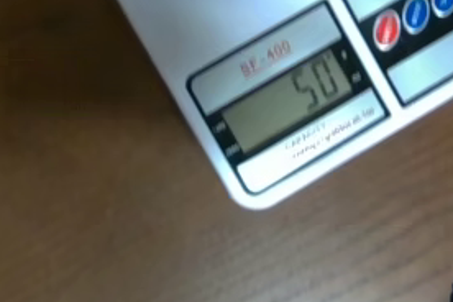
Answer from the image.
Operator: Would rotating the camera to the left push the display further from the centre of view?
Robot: yes
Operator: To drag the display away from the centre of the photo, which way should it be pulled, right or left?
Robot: right
